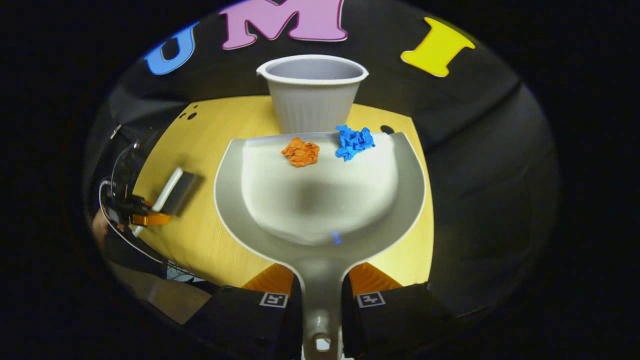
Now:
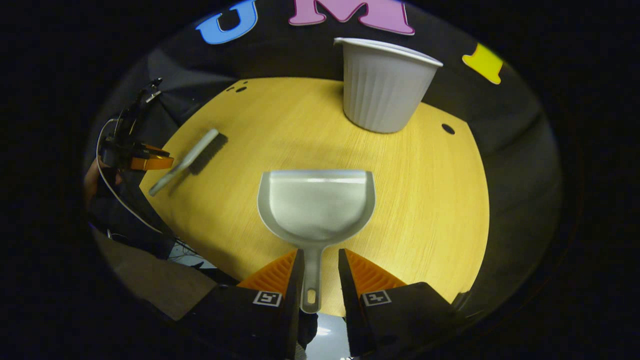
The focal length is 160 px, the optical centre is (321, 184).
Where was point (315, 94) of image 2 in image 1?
[257, 117]
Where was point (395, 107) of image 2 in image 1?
[323, 130]
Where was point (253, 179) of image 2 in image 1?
[217, 210]
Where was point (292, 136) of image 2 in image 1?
hidden
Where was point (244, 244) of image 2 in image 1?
[225, 263]
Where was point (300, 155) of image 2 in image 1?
hidden
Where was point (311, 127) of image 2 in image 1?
hidden
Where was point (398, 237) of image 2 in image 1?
hidden
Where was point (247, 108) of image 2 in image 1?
[200, 139]
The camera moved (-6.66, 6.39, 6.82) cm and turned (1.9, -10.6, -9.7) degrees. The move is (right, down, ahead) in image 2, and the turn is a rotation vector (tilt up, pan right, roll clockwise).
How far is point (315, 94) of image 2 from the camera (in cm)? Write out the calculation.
Match in image 1: (257, 117)
Lens distortion: too large to triangulate
Depth ~ 48.0 cm
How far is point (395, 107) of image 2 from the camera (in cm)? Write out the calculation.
Match in image 1: (323, 130)
Lens distortion: too large to triangulate
Depth ~ 27.9 cm
